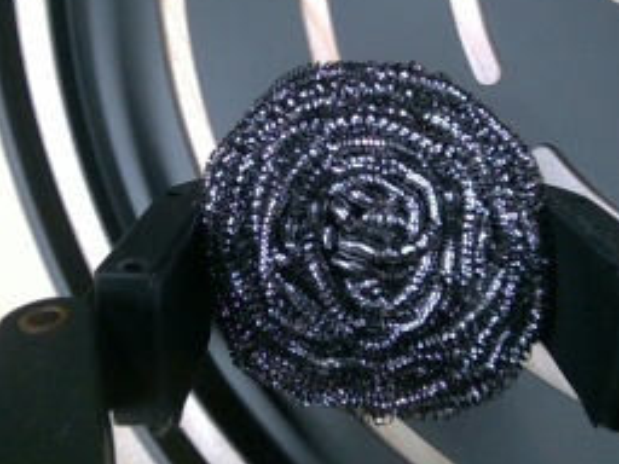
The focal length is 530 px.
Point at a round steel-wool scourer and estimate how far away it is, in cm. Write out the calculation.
Pixel: (375, 201)
Endpoints: (375, 64), (375, 416)
Size in pixels = 416 − 64 = 352 px
Real size ≈ 5.5 cm
Depth = focal length × real size ÷ size in pixels = 530 × 5.5 ÷ 352 = 8.3 cm
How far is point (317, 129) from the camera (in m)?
0.08
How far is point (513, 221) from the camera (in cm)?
8.1
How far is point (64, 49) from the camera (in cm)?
15.2
